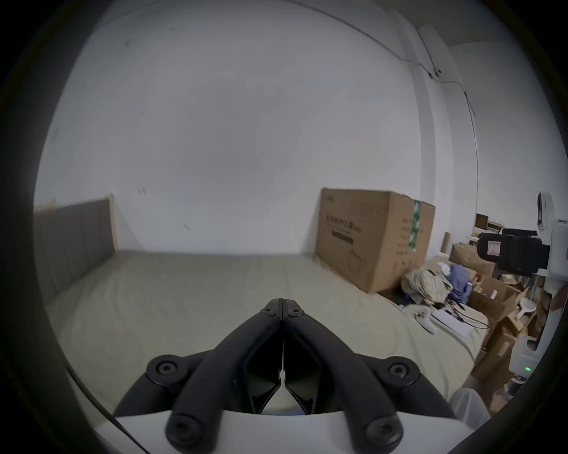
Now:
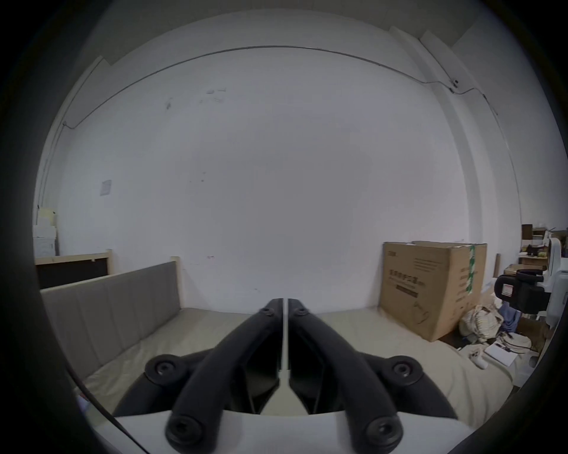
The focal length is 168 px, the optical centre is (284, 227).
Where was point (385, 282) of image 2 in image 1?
[321, 229]
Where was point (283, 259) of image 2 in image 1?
[214, 194]
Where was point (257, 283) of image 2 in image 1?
[187, 219]
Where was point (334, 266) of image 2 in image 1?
[267, 205]
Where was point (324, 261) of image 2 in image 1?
[257, 199]
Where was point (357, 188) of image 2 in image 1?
[300, 130]
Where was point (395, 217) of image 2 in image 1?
[338, 166]
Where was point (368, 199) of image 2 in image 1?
[311, 143]
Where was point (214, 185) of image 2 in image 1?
[154, 119]
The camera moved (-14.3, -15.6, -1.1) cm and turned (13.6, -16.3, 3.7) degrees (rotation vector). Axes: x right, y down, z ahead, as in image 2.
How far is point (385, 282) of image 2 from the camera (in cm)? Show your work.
Match in image 1: (321, 229)
Lens distortion: too large to triangulate
Depth by eye ~ 109.4 cm
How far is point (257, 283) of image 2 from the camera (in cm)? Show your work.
Match in image 1: (187, 219)
Lens distortion: too large to triangulate
Depth by eye ~ 111.8 cm
